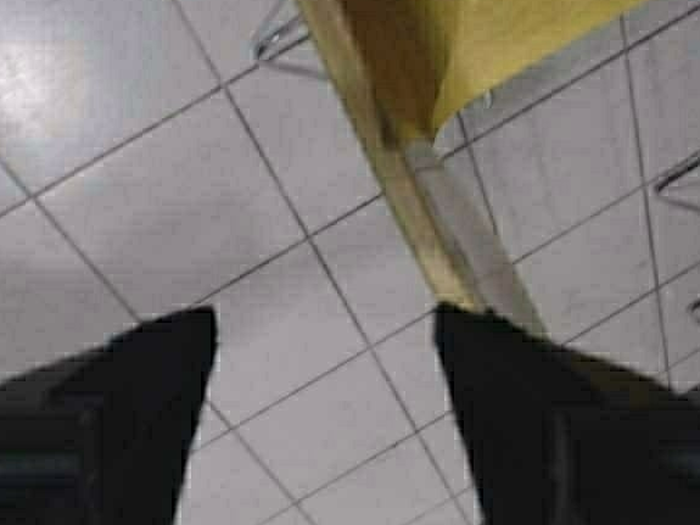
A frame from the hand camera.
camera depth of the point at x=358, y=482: 133.4 centimeters.
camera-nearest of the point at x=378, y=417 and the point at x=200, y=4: The point at x=200, y=4.
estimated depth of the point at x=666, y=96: 116.6 centimeters.
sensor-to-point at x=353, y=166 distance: 101.0 centimeters.
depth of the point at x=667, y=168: 126.1 centimeters.
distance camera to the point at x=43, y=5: 78.7 centimeters.
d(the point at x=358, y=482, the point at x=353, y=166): 58.6 centimeters.
